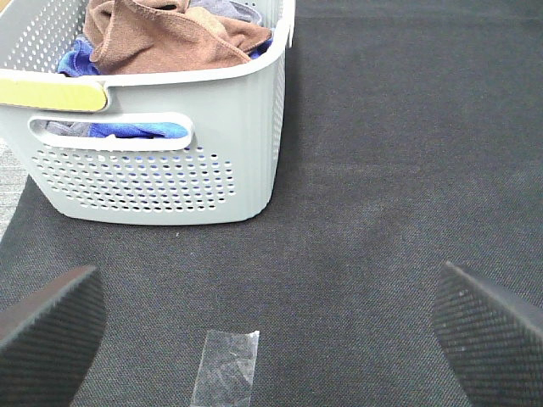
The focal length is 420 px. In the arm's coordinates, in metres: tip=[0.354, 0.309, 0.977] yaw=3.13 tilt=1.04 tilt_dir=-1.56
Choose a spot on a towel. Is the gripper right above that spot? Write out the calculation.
Towel: at (162, 38)
Spot straight below the gripper: below the picture
Gap right in the picture: about -0.120 m
Gap up in the picture: about 0.362 m
Picture right, in the arm's axes = (cos(yaw), sin(yaw)) = (cos(3.13), sin(3.13)) = (-1.000, 0.012)
Picture up, in the arm's axes = (-sin(yaw), cos(yaw)) = (-0.012, -1.000)
Move = gap right * picture right + gap up * picture up = -0.120 * (-1.000, 0.012) + 0.362 * (-0.012, -1.000) = (0.116, -0.363) m
Target = tip + move = (0.354, 0.309) + (0.116, -0.363) = (0.470, -0.054) m
Distance to move = sqrt(0.116^2 + (-0.363)^2) = 0.381 m
Lined up (within 0.02 m)? 0.381 >= 0.02, so no
